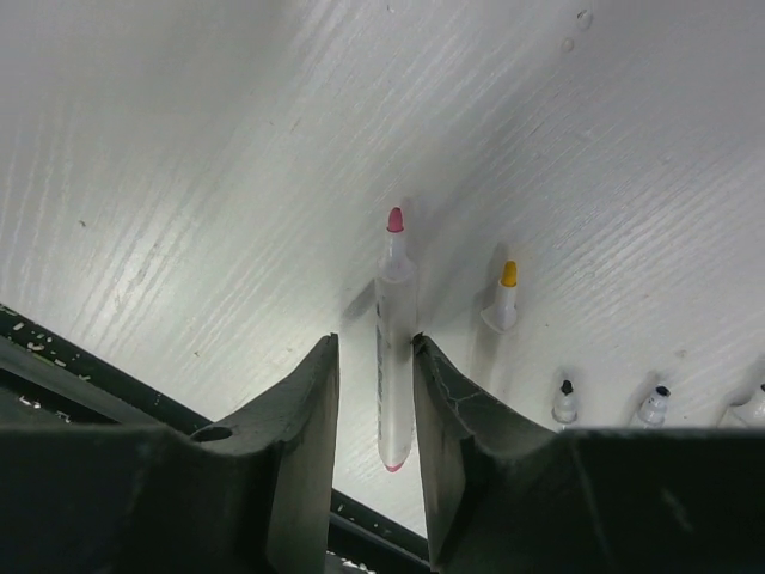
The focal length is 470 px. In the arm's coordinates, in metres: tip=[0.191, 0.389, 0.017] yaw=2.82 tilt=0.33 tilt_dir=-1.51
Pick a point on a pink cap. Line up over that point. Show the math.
Pink cap: at (395, 220)
Going straight down, the gripper lands at: (377, 337)
Gap right in the picture ≈ 0.004 m
Gap up in the picture ≈ 0.041 m
Picture right, in the arm's axes = (cos(yaw), sin(yaw)) = (cos(2.82), sin(2.82)) = (-0.949, 0.316)
Picture up, in the arm's axes = (-sin(yaw), cos(yaw)) = (-0.316, -0.949)
Move = gap right × picture right + gap up × picture up = 0.004 × (-0.949, 0.316) + 0.041 × (-0.316, -0.949) = (-0.017, -0.038) m
Goal = tip + move = (0.191, 0.389) + (-0.017, -0.038) = (0.174, 0.351) m
Length of the move = √((-0.017)² + (-0.038)²) = 0.042 m
Lined up to begin with (within 0.02 m)? 0.042 ≥ 0.02, so no
